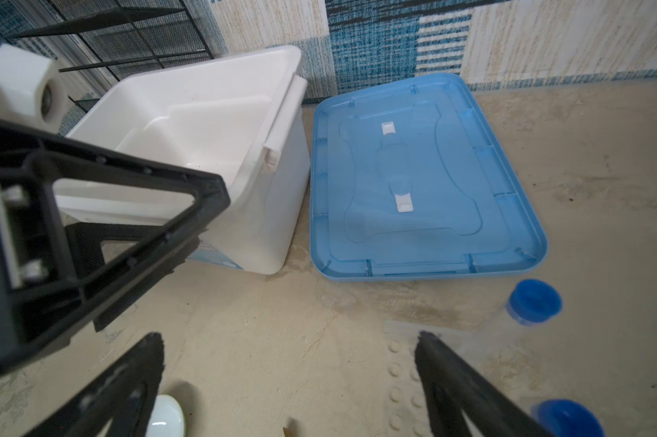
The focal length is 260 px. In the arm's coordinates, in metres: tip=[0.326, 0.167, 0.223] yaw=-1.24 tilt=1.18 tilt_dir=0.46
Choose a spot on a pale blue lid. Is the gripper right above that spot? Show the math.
Pale blue lid: at (421, 209)
Where the gripper would land: (351, 401)
Gap right in the image ≈ 0.116 m
Gap up in the image ≈ 0.181 m
Image right, in the arm's axes = (cos(yaw), sin(yaw)) = (cos(-1.24), sin(-1.24)) = (0.325, -0.946)
Image up, in the arm's axes = (-sin(yaw), cos(yaw)) = (0.946, 0.325)
Move = gap right × image right + gap up × image up = 0.116 × (0.325, -0.946) + 0.181 × (0.946, 0.325) = (0.209, -0.051) m
Goal = tip + move = (0.326, 0.167) + (0.209, -0.051) = (0.535, 0.116) m
Length of the move = √(0.209² + (-0.051)²) = 0.215 m
Lined up (within 0.02 m)? 0.215 ≥ 0.02, so no
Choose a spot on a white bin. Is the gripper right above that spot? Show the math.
White bin: at (211, 116)
Where the gripper would land: (351, 401)
Gap right in the image ≈ -0.159 m
Gap up in the image ≈ 0.349 m
Image right, in the arm's axes = (cos(yaw), sin(yaw)) = (cos(-1.24), sin(-1.24)) = (0.325, -0.946)
Image up, in the arm's axes = (-sin(yaw), cos(yaw)) = (0.946, 0.325)
Move = gap right × image right + gap up × image up = -0.159 × (0.325, -0.946) + 0.349 × (0.946, 0.325) = (0.278, 0.264) m
Goal = tip + move = (0.326, 0.167) + (0.278, 0.264) = (0.604, 0.431) m
Length of the move = √(0.278² + 0.264²) = 0.383 m
Lined up (within 0.02 m)? 0.383 ≥ 0.02, so no
